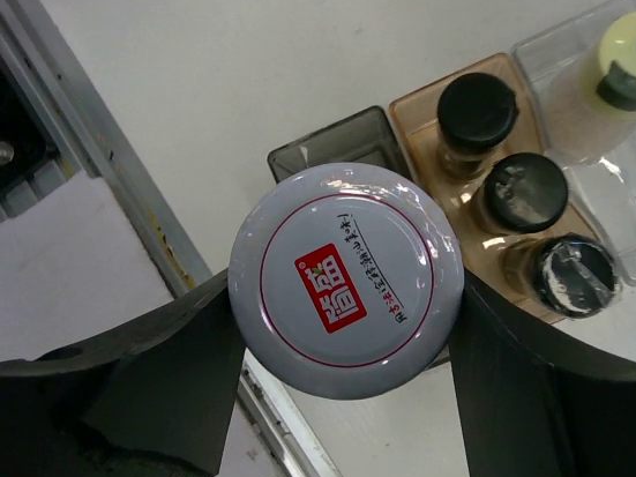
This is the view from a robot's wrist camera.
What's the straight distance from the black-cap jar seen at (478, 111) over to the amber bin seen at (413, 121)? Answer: Straight line: 86 millimetres.
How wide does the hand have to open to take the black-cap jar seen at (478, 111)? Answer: Approximately 37 millimetres.
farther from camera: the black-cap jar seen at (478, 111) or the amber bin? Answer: The amber bin sits farther back.
